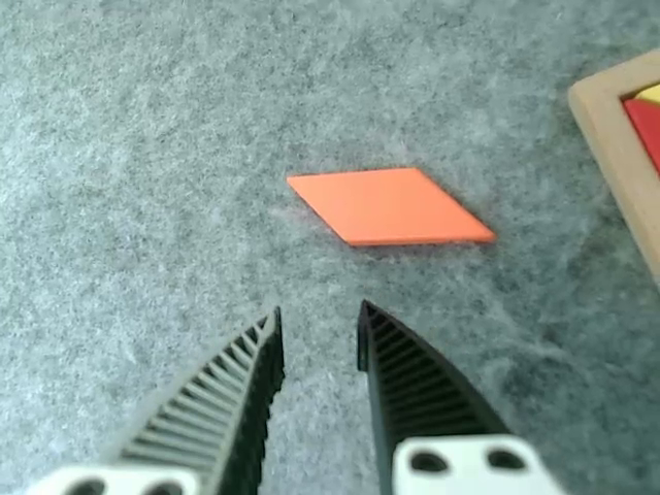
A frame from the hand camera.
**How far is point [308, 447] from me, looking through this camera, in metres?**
0.152 metres

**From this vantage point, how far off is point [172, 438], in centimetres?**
8.3 centimetres

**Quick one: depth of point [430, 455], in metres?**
0.071 metres

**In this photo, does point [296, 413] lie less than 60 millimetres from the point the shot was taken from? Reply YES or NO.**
NO

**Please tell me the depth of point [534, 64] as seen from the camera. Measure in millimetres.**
151 millimetres

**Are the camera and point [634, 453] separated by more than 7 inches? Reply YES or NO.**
NO

